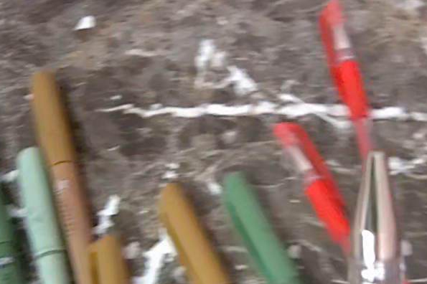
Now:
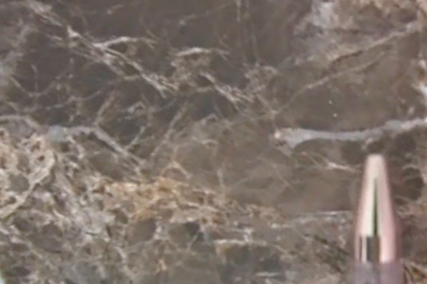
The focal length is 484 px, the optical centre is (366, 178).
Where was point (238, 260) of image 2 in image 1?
out of view
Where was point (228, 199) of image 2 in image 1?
out of view
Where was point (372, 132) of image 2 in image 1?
out of view
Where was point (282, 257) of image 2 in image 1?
out of view
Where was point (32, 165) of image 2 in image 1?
out of view
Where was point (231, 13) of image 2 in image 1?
out of view
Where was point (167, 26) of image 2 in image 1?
out of view
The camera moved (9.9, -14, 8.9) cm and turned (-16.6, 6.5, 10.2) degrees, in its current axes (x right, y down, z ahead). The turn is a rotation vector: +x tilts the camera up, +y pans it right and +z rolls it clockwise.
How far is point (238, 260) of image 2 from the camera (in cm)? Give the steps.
Match in image 1: out of view, so can't triangulate
Estimated depth ~ 12.5 cm
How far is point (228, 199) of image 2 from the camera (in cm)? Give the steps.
Match in image 1: out of view, so can't triangulate
Estimated depth ~ 12.4 cm
